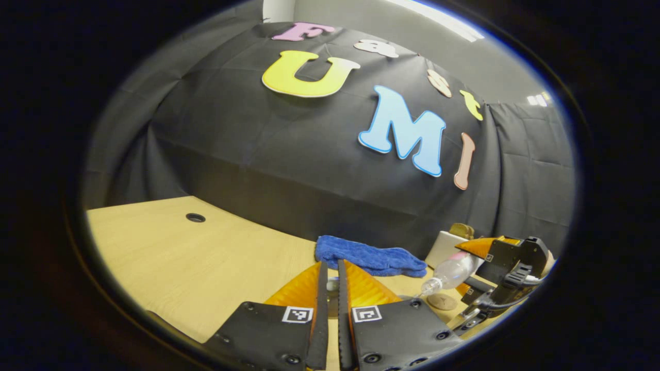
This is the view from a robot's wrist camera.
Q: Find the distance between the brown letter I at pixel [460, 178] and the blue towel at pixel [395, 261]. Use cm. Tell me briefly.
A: Estimated: 54 cm.
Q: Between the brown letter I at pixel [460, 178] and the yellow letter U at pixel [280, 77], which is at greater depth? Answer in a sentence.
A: It would be the brown letter I.
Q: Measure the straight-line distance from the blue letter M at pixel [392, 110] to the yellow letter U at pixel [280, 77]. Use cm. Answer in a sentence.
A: They're about 45 cm apart.
